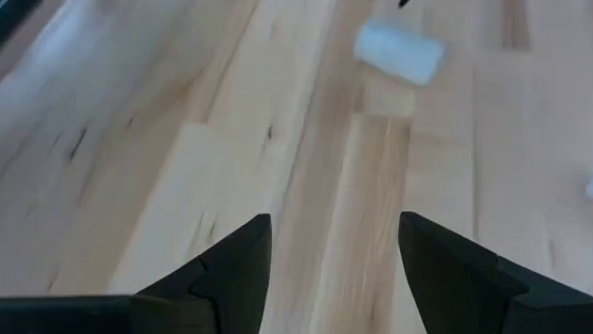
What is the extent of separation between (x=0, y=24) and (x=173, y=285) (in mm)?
445

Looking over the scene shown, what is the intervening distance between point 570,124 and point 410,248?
0.729ft

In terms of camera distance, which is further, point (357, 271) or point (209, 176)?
point (209, 176)

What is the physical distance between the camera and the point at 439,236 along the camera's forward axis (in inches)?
3.34

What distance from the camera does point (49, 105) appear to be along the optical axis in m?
0.306

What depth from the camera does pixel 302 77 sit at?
0.287 meters

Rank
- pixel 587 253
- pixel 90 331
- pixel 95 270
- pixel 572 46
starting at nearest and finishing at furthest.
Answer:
1. pixel 90 331
2. pixel 587 253
3. pixel 95 270
4. pixel 572 46

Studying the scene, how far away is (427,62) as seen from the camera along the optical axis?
0.884 ft

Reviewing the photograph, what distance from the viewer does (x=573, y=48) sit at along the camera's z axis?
0.884ft

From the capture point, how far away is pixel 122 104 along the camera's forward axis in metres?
0.296

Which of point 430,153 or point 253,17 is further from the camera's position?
point 253,17

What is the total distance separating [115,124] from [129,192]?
68 millimetres

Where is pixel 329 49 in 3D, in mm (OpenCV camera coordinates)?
(28, -101, 299)

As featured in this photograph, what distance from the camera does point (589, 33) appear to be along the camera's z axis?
0.274 m

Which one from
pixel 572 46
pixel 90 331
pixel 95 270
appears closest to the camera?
pixel 90 331

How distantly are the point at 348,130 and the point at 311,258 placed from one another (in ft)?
0.323

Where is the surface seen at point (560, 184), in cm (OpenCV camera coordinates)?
(17.2, 1.1, 21.9)

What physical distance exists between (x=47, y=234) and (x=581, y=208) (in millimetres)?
357

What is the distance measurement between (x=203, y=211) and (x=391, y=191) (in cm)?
12.9

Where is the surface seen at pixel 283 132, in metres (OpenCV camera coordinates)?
(-0.010, -0.026, 0.263)

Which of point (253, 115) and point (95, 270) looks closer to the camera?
point (95, 270)

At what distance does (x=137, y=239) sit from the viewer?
0.235 meters

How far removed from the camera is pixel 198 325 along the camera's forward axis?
0.173 ft
